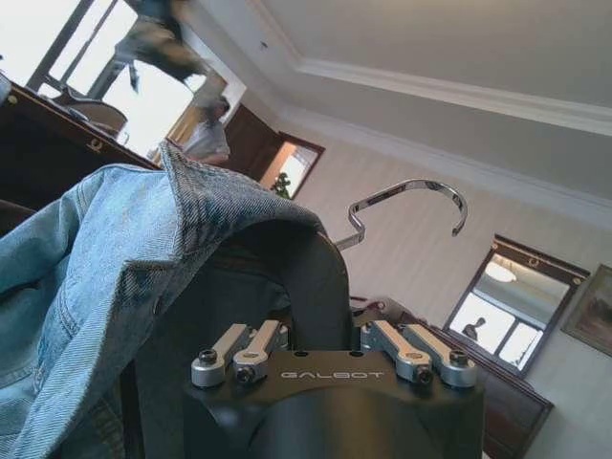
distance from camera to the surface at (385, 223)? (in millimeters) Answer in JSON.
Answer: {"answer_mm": 3982}
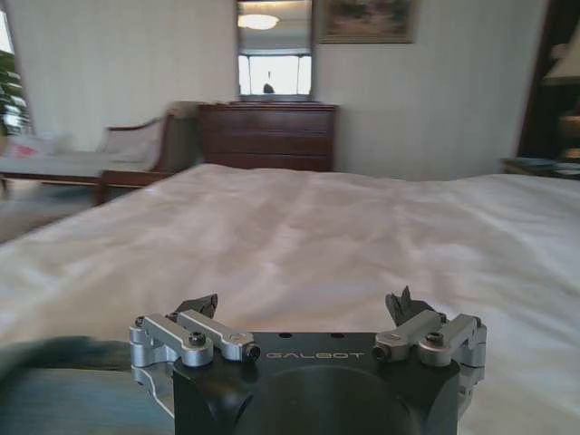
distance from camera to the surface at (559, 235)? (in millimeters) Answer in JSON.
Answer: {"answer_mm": 696}
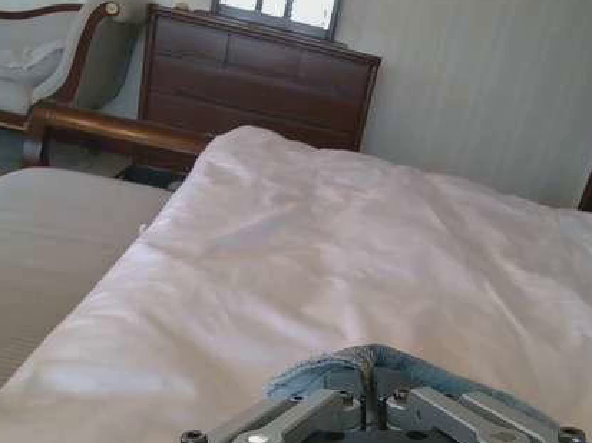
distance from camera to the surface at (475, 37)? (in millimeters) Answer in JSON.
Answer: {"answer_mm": 3305}
